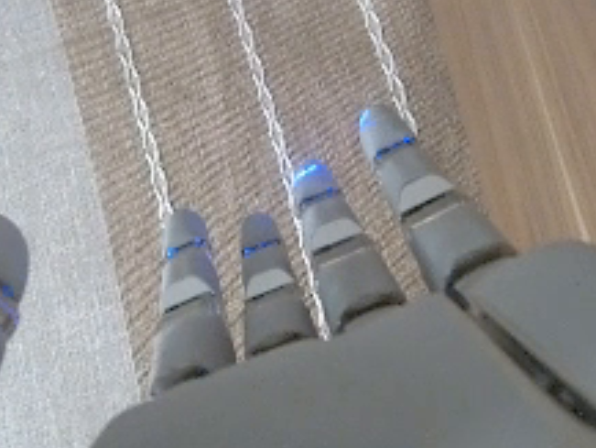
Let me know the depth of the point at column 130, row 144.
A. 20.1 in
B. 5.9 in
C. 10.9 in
A
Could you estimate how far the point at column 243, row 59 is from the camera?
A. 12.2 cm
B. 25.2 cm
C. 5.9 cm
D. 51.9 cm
D
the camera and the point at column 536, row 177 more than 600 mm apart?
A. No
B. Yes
A
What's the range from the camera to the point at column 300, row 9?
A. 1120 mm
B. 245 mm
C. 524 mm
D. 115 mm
C
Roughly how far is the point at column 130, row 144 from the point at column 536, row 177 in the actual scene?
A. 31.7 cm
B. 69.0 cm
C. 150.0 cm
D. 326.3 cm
A
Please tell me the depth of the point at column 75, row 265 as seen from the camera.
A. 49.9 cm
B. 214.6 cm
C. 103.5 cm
A
